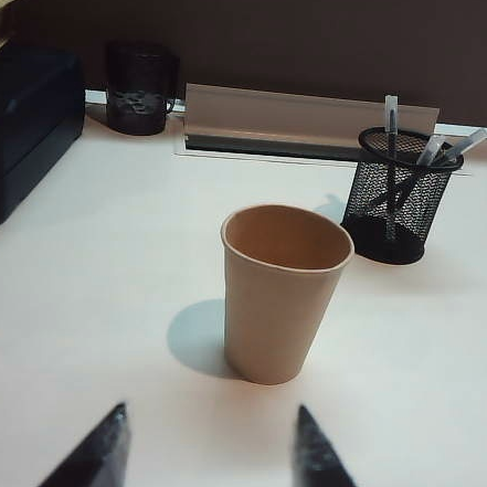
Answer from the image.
State the lateral offset of the pen container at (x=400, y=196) with respect to the gripper tips.
Answer: I'd say 12.4 centimeters right.
Would a move to the left bring the gripper in line with the beige paper cup?
Answer: No.
How far past the fingertips, in the pointing direction, is the pen container?
Answer: 31.8 centimeters ahead.
Advance the TCP 20 centimeters along its approach direction: would it remain short of the beige paper cup?
Answer: No.
